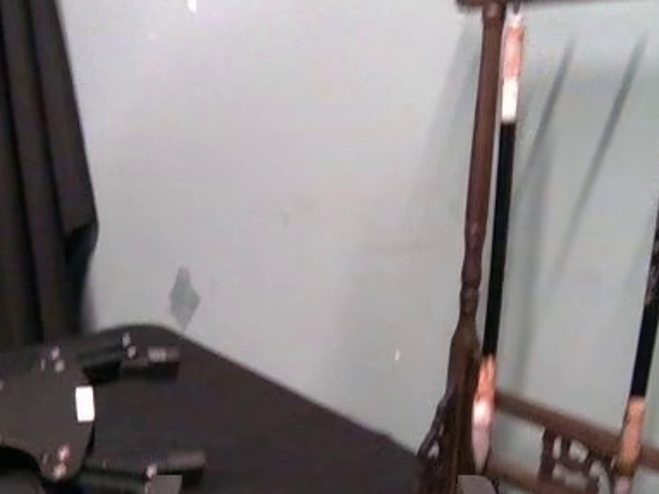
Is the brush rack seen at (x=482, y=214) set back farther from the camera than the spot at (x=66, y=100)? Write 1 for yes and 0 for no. 0
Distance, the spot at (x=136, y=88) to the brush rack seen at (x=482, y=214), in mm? About 539 millimetres
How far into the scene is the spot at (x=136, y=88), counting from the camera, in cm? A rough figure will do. About 80 centimetres
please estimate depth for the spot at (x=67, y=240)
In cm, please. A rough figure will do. About 96 centimetres
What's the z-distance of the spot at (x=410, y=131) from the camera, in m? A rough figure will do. About 0.51 metres
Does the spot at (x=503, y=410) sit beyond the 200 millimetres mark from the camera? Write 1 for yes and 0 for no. 1
